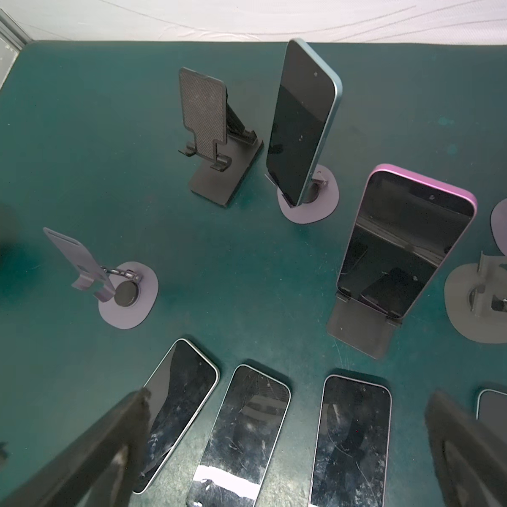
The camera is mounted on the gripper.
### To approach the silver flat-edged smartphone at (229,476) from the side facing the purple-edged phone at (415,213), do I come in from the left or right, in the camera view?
right

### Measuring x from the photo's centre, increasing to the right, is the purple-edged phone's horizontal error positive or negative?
positive

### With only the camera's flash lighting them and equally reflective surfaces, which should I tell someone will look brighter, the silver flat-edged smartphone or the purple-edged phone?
the purple-edged phone

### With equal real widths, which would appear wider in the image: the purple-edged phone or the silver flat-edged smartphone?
the purple-edged phone

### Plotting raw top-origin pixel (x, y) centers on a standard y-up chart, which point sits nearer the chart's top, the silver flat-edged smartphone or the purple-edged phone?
the silver flat-edged smartphone

